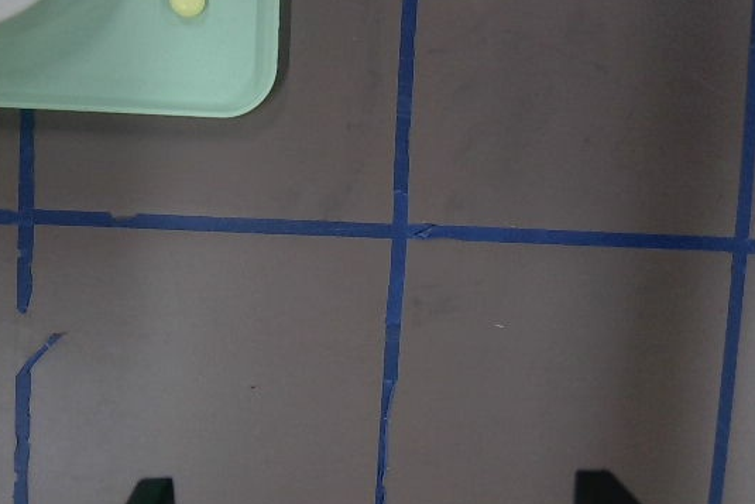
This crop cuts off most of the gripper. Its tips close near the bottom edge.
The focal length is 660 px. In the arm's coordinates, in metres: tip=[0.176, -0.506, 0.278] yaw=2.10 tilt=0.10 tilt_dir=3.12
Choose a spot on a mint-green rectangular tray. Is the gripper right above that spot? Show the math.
Mint-green rectangular tray: at (103, 45)
Where the gripper would land: (321, 334)
Error right in the picture: about -0.133 m
Error up in the picture: about 0.188 m
Picture right, in the arm's axes = (cos(yaw), sin(yaw)) = (cos(2.10), sin(2.10)) = (-0.505, 0.863)
Picture up, in the arm's axes = (-sin(yaw), cos(yaw)) = (-0.863, -0.505)
Move = error right * picture right + error up * picture up = -0.133 * (-0.505, 0.863) + 0.188 * (-0.863, -0.505) = (-0.095, -0.210) m
New position = tip + move = (0.176, -0.506) + (-0.095, -0.210) = (0.081, -0.716) m
Length of the move = sqrt((-0.095)^2 + (-0.210)^2) = 0.230 m
Lined up (within 0.02 m)? 0.230 >= 0.02, so no
